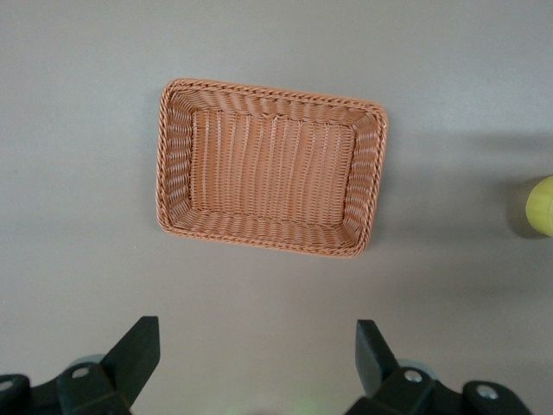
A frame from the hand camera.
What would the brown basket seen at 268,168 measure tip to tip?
340 millimetres
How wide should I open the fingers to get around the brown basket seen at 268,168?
240 millimetres
